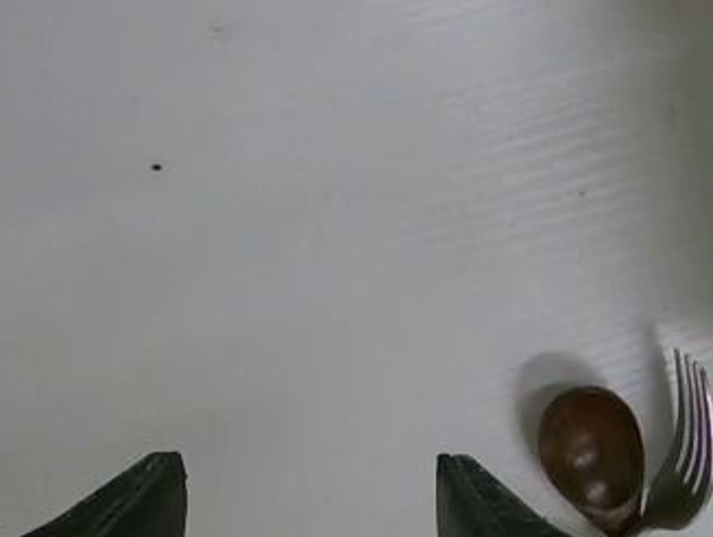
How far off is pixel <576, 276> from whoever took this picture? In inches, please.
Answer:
around 10.5 in
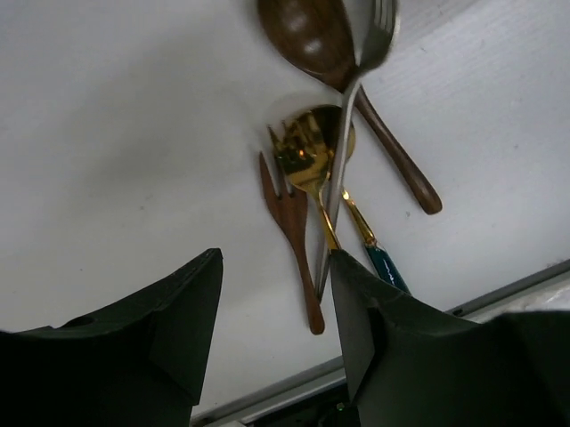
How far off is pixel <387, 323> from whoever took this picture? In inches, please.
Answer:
around 2.7 in
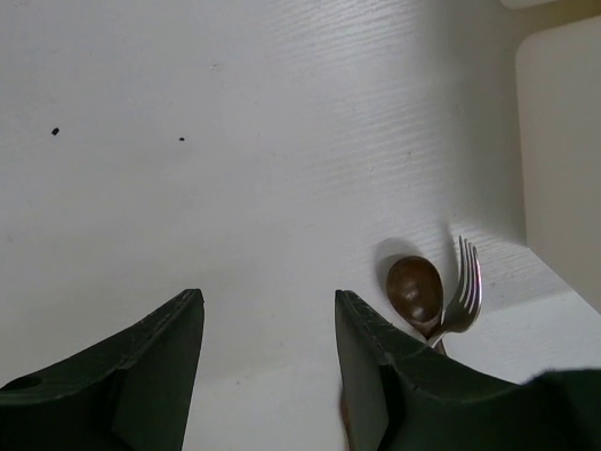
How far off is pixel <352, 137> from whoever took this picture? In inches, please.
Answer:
around 9.9 in
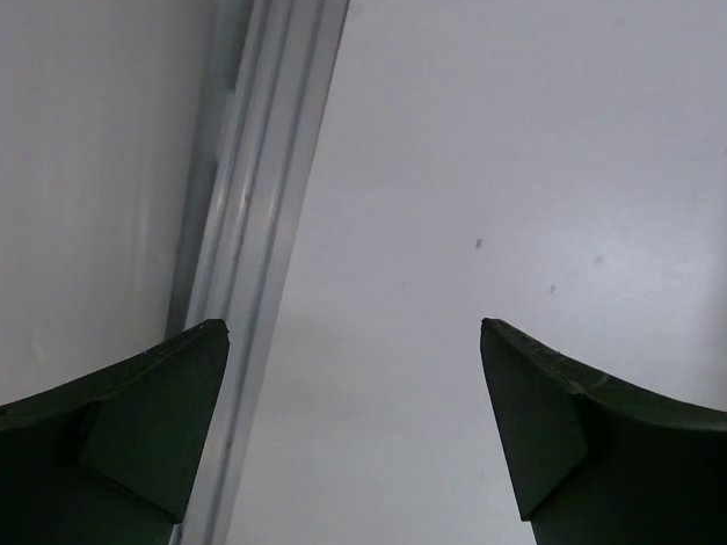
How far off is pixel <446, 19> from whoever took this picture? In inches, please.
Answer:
around 14.8 in
